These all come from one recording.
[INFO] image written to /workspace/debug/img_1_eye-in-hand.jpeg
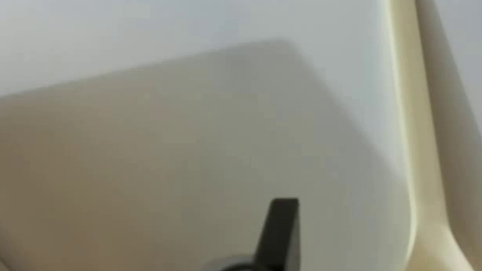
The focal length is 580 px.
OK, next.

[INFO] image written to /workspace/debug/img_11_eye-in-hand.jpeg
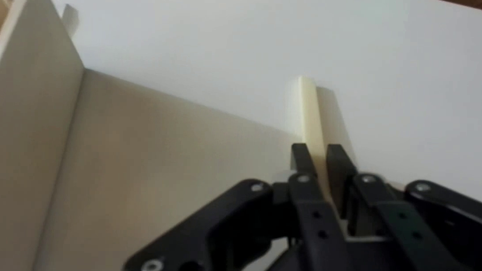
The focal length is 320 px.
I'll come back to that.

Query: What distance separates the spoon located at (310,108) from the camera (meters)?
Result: Roughly 0.196 metres.
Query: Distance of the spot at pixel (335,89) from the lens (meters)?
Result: Approximately 0.208 metres.
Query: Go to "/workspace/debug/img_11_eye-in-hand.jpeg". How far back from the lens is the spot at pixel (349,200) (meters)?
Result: About 0.129 metres from the camera.
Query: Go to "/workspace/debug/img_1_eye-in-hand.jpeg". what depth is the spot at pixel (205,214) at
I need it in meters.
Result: The spot at pixel (205,214) sits about 0.211 metres away.
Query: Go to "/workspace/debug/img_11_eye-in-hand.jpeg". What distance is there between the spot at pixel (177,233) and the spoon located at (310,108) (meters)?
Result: Best guess: 0.125 metres.
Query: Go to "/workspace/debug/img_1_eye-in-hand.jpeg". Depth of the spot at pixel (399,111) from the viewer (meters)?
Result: The spot at pixel (399,111) sits about 0.204 metres away.
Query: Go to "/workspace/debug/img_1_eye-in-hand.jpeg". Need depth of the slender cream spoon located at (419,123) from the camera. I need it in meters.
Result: It's roughly 0.201 metres from the lens.
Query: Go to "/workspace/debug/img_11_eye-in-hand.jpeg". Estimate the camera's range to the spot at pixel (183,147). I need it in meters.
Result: I'd say 0.181 metres.
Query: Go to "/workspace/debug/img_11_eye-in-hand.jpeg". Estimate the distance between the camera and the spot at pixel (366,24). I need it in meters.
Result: It's roughly 0.239 metres from the lens.
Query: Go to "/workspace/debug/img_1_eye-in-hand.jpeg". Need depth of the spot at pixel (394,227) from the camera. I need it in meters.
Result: Roughly 0.208 metres.
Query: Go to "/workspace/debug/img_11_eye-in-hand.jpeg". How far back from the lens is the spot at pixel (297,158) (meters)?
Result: Roughly 0.149 metres from the viewpoint.
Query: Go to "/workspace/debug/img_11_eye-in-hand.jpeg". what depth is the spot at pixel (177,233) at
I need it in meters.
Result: The depth is 0.097 metres.
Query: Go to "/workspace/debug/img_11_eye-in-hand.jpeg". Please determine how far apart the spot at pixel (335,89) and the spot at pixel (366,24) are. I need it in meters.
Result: roughly 0.070 metres
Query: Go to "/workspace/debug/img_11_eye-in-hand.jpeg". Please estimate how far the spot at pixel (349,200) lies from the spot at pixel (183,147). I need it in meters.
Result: Somewhere around 0.094 metres.
